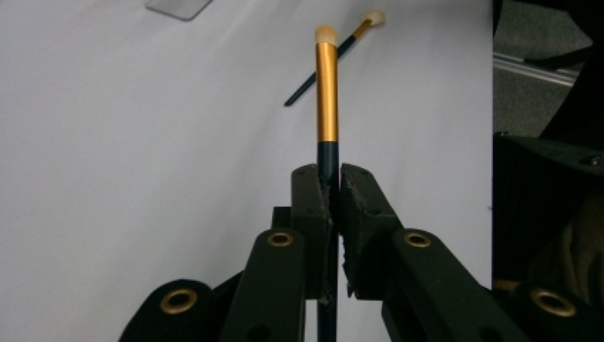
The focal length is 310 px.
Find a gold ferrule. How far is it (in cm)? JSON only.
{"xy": [325, 49], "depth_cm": 9.2}
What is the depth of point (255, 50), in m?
0.30
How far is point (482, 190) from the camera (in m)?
0.23
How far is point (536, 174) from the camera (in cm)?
34.9
